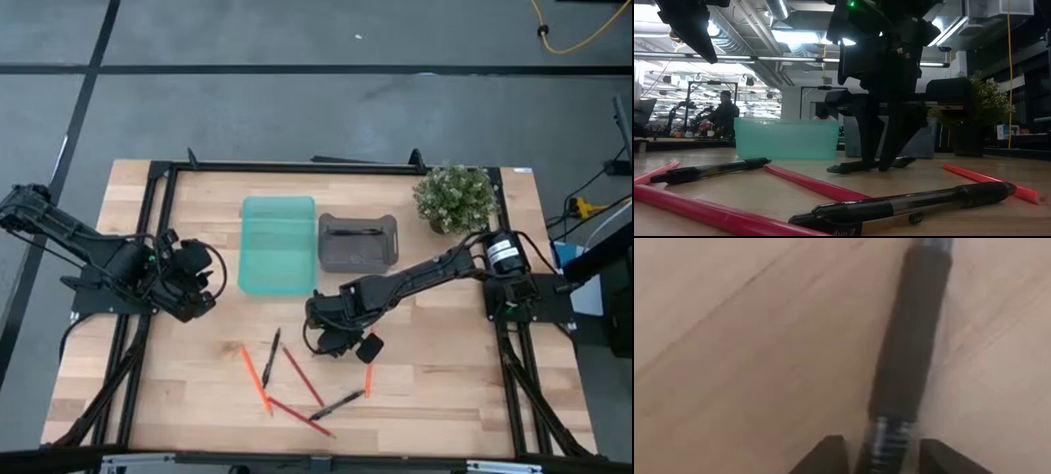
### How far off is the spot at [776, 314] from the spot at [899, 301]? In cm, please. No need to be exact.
Approximately 3 centimetres.

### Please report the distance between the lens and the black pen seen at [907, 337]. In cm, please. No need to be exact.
Approximately 10 centimetres.

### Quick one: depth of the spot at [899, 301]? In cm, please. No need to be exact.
Approximately 10 centimetres.

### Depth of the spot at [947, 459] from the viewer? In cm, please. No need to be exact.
Approximately 9 centimetres.

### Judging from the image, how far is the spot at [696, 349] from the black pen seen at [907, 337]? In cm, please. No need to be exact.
Approximately 5 centimetres.

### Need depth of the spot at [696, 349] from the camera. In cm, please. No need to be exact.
Approximately 10 centimetres.

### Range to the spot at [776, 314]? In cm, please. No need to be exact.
Approximately 10 centimetres.

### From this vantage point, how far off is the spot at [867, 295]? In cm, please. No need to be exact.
Approximately 11 centimetres.

